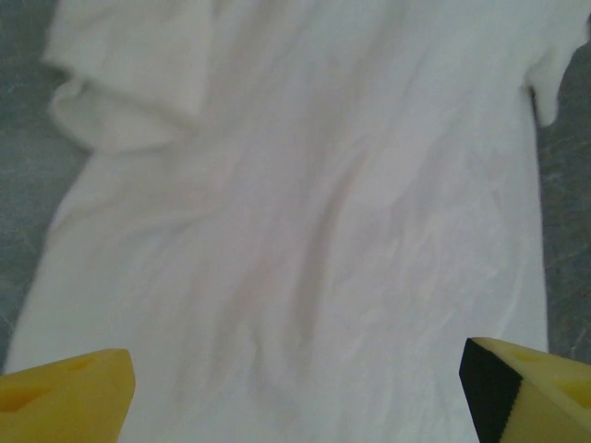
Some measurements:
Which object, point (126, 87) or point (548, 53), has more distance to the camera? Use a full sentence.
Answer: Of the two, point (126, 87) and point (548, 53), the farther is point (548, 53).
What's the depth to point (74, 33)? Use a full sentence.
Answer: From the viewpoint of this photo, point (74, 33) is 0.223 m away.
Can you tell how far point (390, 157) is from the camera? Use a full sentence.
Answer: Point (390, 157) has a depth from the camera of 0.310 m.
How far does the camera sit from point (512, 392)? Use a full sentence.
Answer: Point (512, 392) sits 0.071 m from the camera.
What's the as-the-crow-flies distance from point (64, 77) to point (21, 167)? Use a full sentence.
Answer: Measured in 3D, the distance from point (64, 77) to point (21, 167) is 0.061 m.
